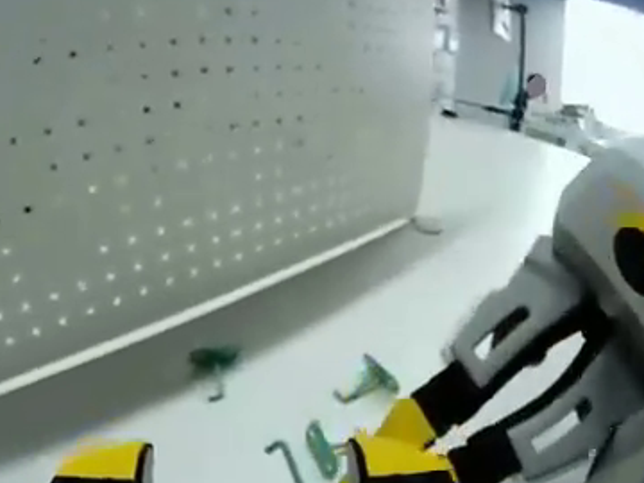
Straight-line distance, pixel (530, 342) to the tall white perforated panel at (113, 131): 11.0 inches.
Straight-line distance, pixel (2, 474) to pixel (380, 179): 20.5 inches.
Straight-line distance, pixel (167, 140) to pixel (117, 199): 2.4 inches.
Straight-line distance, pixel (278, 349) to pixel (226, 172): 6.4 inches.
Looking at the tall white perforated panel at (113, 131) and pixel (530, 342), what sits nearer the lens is pixel (530, 342).
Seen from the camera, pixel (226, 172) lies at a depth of 12.8 inches.
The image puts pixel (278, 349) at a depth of 12.9 inches.
